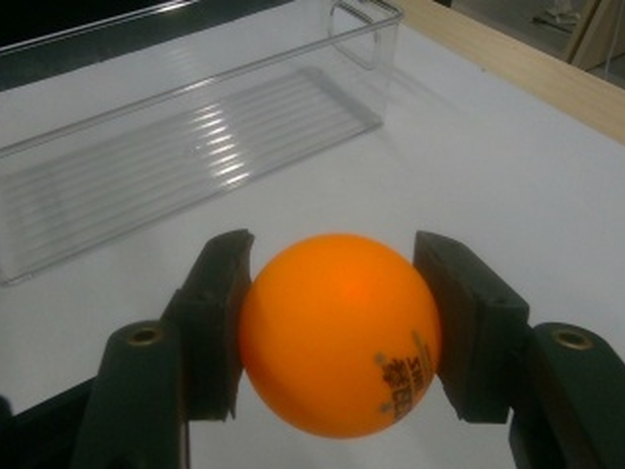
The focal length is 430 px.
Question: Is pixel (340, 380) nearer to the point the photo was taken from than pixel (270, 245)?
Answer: Yes.

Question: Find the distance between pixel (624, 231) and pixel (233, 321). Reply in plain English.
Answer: My estimate is 239 mm.

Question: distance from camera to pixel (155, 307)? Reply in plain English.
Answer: Close to 204 mm.

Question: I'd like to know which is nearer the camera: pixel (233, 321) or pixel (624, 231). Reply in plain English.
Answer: Pixel (233, 321) is nearer the lens.

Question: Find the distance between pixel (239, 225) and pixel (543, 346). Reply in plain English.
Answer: Somewhere around 189 mm.

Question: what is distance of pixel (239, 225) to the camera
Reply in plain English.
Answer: I'd say 236 mm.

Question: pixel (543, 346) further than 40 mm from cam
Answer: Yes.

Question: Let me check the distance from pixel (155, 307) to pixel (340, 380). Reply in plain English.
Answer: Best guess: 162 mm.

